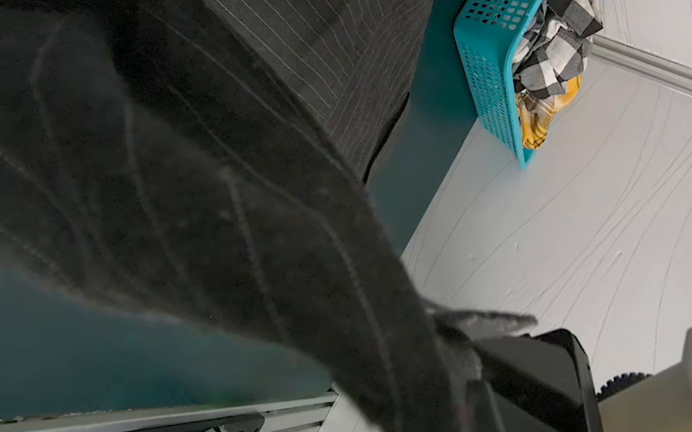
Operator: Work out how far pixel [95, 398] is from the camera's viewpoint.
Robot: About 41.1 cm
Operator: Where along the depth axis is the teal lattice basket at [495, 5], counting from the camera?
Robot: About 52.7 cm
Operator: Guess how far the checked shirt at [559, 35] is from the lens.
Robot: About 55.2 cm
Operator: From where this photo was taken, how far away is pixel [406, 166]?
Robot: About 63.2 cm
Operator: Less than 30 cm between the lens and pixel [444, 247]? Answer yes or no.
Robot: No
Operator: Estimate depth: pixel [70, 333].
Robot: About 36.5 cm
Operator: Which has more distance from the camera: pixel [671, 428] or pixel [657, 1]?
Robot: Pixel [657, 1]
